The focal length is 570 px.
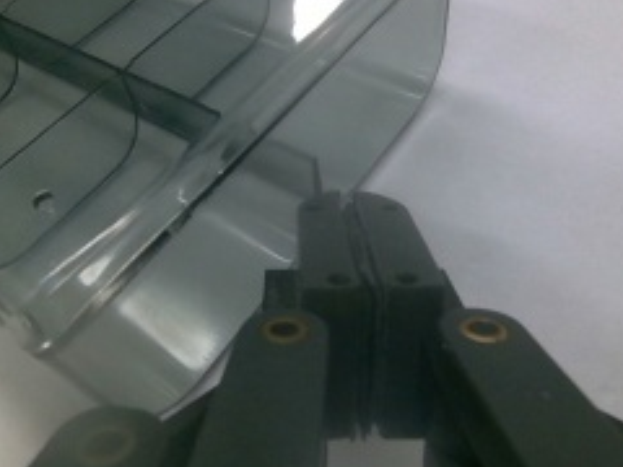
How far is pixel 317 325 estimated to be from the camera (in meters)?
0.070

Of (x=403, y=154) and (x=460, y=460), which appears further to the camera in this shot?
(x=403, y=154)

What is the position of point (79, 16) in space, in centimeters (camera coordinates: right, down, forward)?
(-8.6, -8.0, 20.1)

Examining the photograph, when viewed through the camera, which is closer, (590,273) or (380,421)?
(380,421)

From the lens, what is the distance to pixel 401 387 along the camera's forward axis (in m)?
0.079

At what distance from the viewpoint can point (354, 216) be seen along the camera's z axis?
0.304 ft

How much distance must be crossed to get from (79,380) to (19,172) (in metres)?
0.079

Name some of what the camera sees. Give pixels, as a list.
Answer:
- box (112, 89)

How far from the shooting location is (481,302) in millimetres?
122

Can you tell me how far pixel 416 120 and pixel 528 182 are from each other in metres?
0.034

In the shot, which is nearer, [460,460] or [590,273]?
[460,460]

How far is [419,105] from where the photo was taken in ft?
0.511

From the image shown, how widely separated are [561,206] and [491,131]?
28 millimetres

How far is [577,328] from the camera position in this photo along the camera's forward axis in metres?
0.116

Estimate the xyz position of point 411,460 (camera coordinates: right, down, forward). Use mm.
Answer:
(18, 41, 105)

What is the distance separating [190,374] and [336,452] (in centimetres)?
3.1

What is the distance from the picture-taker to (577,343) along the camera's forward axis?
0.375 feet

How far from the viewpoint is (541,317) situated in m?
0.118
